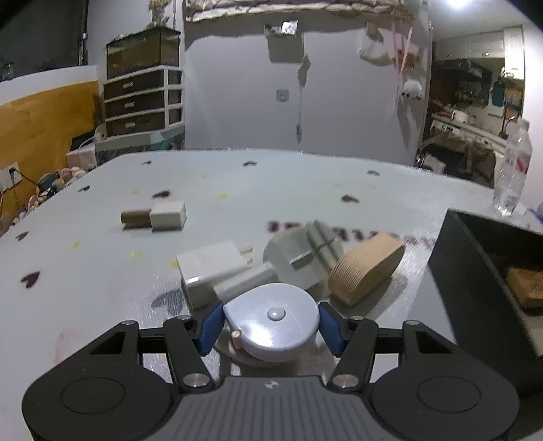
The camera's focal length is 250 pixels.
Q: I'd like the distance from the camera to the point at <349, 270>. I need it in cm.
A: About 17.7 cm from the camera.
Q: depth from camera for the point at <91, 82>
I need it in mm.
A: I'd estimate 869 mm.
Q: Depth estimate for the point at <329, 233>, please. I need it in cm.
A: 20.2 cm or so.
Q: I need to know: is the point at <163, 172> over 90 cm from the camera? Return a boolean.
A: false
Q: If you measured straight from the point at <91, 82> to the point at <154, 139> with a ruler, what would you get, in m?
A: Around 0.680 m.
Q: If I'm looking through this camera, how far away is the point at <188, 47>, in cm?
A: The depth is 83.8 cm.
